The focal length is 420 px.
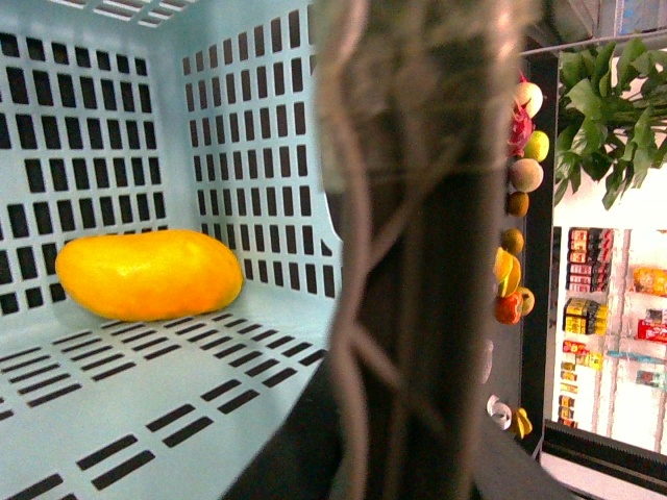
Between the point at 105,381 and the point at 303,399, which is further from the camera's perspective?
the point at 105,381

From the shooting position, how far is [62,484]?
0.158 m

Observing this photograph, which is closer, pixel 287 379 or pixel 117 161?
pixel 287 379

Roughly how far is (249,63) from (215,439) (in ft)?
0.770

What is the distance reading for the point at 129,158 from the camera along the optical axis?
0.999 feet

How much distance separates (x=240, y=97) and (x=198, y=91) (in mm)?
43

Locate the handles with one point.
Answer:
[357,250]

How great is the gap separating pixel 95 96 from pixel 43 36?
1.62 inches

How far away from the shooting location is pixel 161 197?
32.7cm

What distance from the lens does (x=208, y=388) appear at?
22.1 centimetres

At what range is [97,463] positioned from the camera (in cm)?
17.0

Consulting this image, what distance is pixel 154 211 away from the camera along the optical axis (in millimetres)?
323

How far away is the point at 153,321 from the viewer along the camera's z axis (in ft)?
0.952

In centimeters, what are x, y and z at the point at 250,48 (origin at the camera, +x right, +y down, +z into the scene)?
(-5.6, -14.0, 27.9)

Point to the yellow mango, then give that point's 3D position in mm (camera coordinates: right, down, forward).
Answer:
(145, 272), at (-125, 11, 276)

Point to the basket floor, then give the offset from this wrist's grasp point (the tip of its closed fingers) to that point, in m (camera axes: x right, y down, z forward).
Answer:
(156, 417), offset (-0.095, 0.059, 0.097)

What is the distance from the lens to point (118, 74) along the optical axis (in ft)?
0.957

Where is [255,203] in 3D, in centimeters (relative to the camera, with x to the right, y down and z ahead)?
(-5.7, -3.8, 30.6)

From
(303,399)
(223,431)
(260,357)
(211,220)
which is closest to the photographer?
(303,399)

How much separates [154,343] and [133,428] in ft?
0.251
